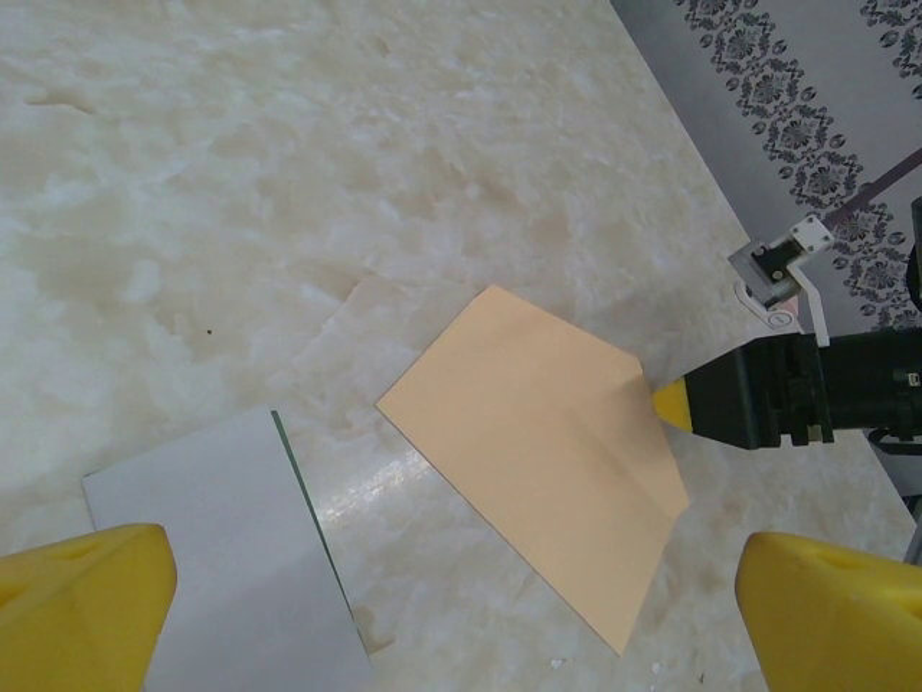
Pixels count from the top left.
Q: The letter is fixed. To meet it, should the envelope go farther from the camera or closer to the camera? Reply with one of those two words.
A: closer
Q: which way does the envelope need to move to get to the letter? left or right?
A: left
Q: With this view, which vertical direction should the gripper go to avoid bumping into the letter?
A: up
